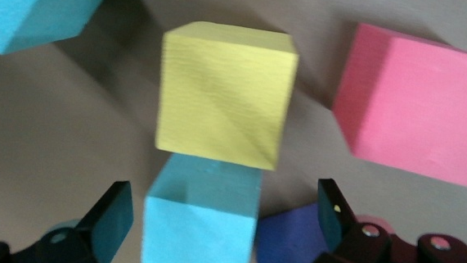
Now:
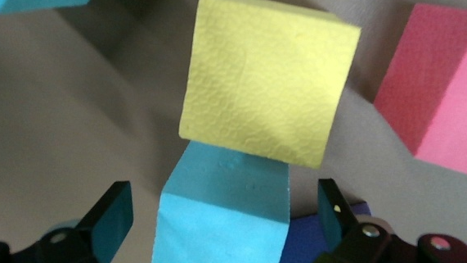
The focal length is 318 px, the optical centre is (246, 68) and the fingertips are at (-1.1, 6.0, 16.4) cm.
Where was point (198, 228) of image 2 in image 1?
[180, 225]
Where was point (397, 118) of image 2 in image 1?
[345, 122]
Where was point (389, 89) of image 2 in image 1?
[341, 97]
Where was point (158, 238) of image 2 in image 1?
[147, 236]
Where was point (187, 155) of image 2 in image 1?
[170, 163]
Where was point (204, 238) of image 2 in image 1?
[186, 233]
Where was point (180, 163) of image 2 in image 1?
[164, 170]
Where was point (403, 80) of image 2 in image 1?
[349, 90]
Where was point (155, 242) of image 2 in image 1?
[144, 240]
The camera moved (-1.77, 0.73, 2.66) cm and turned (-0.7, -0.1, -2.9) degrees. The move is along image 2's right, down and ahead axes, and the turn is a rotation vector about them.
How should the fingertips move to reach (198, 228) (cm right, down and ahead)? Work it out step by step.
Same point in image 1: (180, 225)
Lens distortion: small
Corrected for the turn = (180, 225) rotated by (0.7, 0.1, 2.9) degrees = (173, 217)
Disparity in x = 173 − 198 = -25 px
Pixels from centre = 173 − 246 = -73 px
Depth = (focal length × move right − pixels from centre × move ahead) / disparity = (318 × (-1.77) − (-73) × 2.66) / (-25) = (-562.86 − (-194.18)) / (-25) = -368.68 / (-25) = 14.7 cm
Right of the camera = (x − centre x) × depth / focal length = (198 − 246) × 14.7 / 318 = -2.2 cm
Down from the camera = (y − centre y) × depth / focal length = (228 − 68) × 14.7 / 318 = 7.4 cm
Offset = (right, down, depth) − fingertips = (-2.2, 7.4, 14.7) − (-1.1, 6.0, 16.4) = (-1.1, 1.4, -1.7) cm
Between the fingers? maybe
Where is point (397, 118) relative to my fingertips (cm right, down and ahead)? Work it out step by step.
Same point in image 1: (345, 122)
Lens distortion: small
Corrected for the turn = (345, 122) rotated by (0.7, 0.1, 2.9) degrees = (343, 123)
Disparity in x = 343 − 397 = -54 px
Pixels from centre = 343 − 246 = 97 px
Depth = (focal length × move right − pixels from centre × move ahead) / disparity = (318 × (-1.77) − 97 × 2.66) / (-54) = (-562.86 − 258.02) / (-54) = -820.88 / (-54) = 15.2 cm
Right of the camera = (x − centre x) × depth / focal length = (397 − 246) × 15.2 / 318 = 7.2 cm
Down from the camera = (y − centre y) × depth / focal length = (118 − 68) × 15.2 / 318 = 2.4 cm
Offset = (right, down, depth) − fingertips = (7.2, 2.4, 15.2) − (-1.1, 6.0, 16.4) = (8.3, -3.6, -1.2) cm
Between the fingers? no
